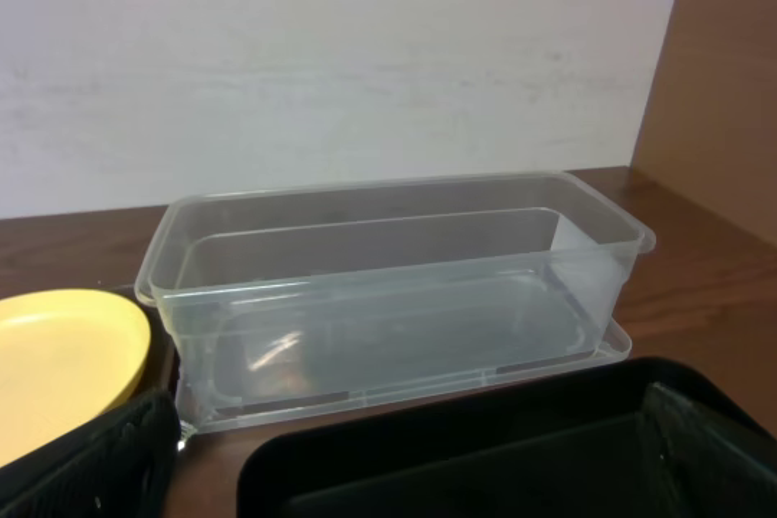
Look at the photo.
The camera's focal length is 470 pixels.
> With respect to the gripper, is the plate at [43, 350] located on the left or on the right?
left
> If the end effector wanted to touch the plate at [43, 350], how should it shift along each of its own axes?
261 mm to the left, 132 mm down and 205 mm forward
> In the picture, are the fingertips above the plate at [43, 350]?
nope
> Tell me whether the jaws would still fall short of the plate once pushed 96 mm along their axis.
yep
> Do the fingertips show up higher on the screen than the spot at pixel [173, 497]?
yep
